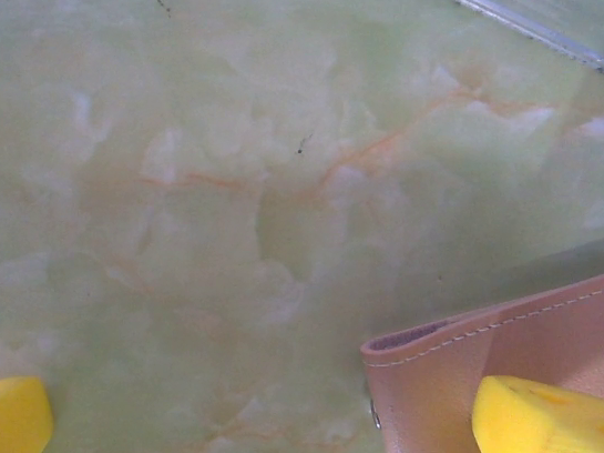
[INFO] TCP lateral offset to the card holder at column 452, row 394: right by 1.7 in
